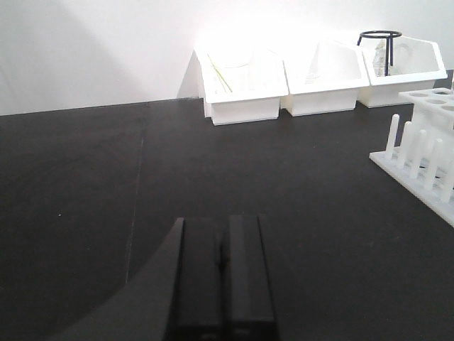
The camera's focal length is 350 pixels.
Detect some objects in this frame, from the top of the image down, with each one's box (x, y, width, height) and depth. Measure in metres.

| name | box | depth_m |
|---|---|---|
| black ring stand | [357, 31, 45, 45] | 0.702 |
| white plastic bin | [358, 36, 90, 71] | 0.742 |
| white plastic bin | [281, 40, 88, 76] | 0.816 |
| white plastic bin | [195, 46, 93, 79] | 0.783 |

